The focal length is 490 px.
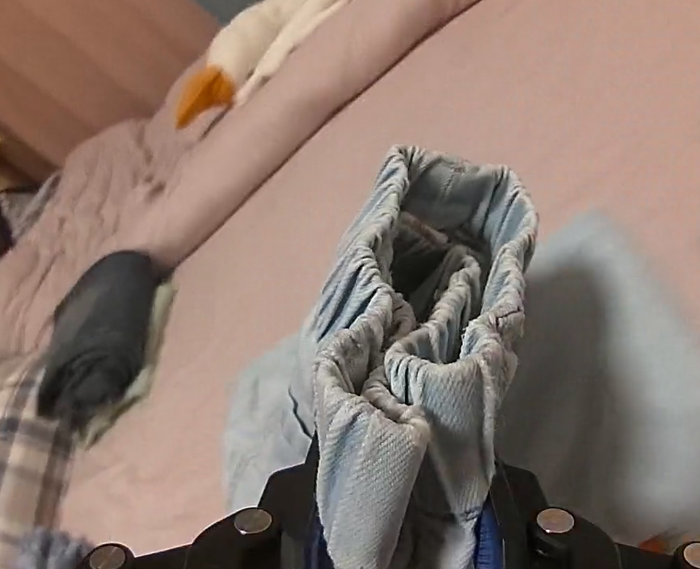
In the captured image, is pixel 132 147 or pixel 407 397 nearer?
pixel 407 397

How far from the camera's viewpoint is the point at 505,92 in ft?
1.165

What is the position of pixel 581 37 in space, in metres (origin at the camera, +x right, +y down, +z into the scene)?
(0.173, -0.193, 0.320)

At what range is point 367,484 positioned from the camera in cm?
7.7

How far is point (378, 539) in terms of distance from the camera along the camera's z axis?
0.079m

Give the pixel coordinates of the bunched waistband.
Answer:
(426, 331)

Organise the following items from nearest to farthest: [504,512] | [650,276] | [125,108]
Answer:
1. [504,512]
2. [650,276]
3. [125,108]

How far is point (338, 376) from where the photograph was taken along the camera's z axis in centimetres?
8.8

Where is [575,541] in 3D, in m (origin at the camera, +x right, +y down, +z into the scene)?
(0.035, 0.041, 0.066)

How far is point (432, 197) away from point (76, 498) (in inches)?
26.92

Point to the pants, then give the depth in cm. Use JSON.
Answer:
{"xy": [627, 331], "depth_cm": 18.9}

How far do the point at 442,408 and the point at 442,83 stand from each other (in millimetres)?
413

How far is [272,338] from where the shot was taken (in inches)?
16.07

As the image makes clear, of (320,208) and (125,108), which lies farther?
(125,108)

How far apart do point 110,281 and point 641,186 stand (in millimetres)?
603

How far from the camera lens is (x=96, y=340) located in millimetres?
548

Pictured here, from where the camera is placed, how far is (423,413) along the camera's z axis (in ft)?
0.268

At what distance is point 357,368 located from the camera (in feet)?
0.305

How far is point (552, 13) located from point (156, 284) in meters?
0.581
